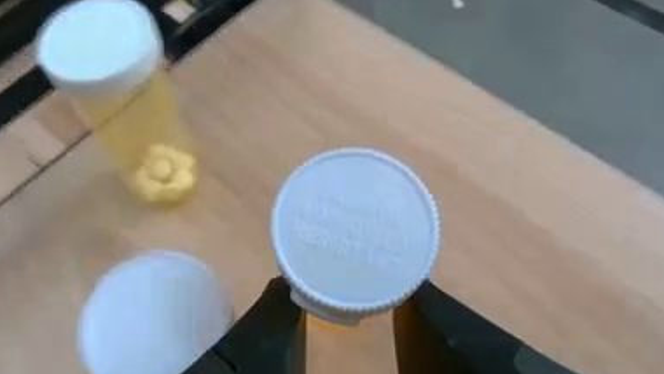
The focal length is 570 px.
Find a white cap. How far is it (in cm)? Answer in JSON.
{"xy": [353, 217], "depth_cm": 8.8}
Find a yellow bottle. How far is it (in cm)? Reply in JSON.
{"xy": [102, 60], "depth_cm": 12.5}
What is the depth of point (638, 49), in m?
1.467
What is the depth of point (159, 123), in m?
0.149
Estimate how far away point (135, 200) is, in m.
0.178
